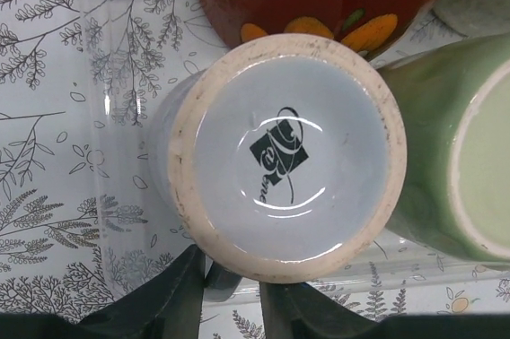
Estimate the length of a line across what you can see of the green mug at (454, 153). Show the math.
True size: about 7.6 cm
Edge pixels: (454, 44), (454, 256)
Apparent size = 256 - 44 = 212 px
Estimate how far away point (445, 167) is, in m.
0.110
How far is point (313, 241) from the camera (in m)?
0.098
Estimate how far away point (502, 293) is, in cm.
23.9
